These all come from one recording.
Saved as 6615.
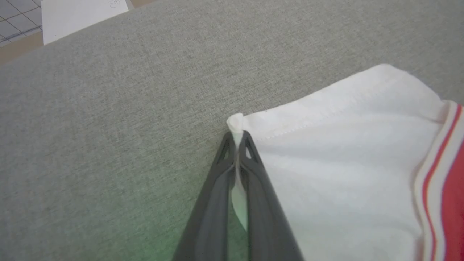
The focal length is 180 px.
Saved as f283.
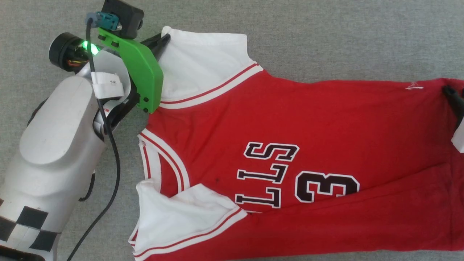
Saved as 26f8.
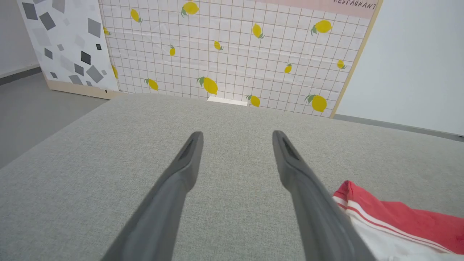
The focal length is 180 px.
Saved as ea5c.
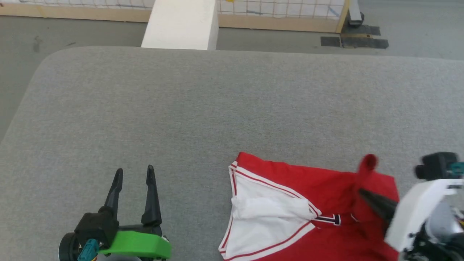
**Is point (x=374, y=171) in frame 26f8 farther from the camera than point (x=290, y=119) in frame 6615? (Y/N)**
Y

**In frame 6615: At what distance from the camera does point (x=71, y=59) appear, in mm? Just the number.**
120

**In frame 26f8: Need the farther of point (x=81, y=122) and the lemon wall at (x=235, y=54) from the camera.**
lemon wall at (x=235, y=54)

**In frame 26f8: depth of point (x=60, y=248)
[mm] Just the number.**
164

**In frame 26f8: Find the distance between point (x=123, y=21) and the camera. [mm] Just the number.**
827

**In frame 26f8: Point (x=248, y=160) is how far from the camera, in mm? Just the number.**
280

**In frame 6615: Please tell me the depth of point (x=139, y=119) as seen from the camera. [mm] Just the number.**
102

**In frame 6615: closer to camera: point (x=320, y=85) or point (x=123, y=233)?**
point (x=123, y=233)

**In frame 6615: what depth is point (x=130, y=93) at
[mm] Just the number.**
108

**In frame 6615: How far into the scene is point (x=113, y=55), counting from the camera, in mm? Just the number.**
120

